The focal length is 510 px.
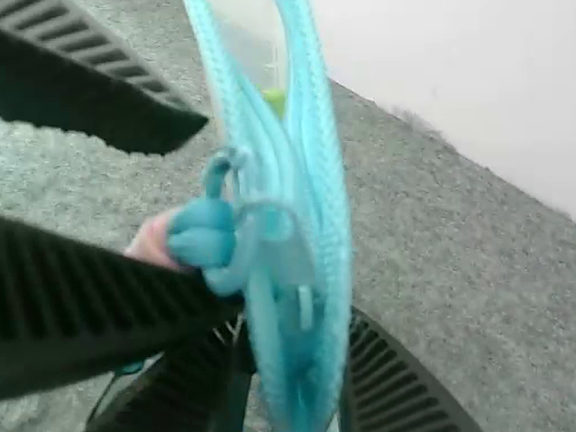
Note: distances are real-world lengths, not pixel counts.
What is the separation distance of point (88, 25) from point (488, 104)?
0.41 m

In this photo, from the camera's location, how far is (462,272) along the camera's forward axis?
322 millimetres

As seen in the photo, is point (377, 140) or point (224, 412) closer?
point (224, 412)

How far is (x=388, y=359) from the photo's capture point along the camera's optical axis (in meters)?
0.10

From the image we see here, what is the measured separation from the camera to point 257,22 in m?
0.45

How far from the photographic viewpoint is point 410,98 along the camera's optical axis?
47.7cm

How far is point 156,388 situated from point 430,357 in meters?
0.22

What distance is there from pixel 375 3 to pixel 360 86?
78 mm

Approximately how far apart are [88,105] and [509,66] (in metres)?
0.40

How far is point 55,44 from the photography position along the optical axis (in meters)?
0.09

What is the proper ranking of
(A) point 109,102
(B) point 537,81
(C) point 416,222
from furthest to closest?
(B) point 537,81 > (C) point 416,222 > (A) point 109,102

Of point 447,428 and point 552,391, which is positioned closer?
point 447,428

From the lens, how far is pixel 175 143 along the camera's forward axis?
12.9cm

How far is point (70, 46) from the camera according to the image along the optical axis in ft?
0.29

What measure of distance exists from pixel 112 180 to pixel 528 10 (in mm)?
327

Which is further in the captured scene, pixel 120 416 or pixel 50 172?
pixel 50 172

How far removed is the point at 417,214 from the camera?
348mm

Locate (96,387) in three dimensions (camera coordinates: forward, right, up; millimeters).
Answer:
(245, -88, -79)

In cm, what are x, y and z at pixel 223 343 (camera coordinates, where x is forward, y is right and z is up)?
(10.6, -1.3, -2.6)

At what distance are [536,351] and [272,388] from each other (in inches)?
9.61

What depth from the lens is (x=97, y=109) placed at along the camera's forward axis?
0.356 ft

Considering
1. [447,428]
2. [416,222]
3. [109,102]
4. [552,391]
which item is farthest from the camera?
[416,222]

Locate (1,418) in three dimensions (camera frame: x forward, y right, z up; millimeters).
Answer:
(231, -123, -87)
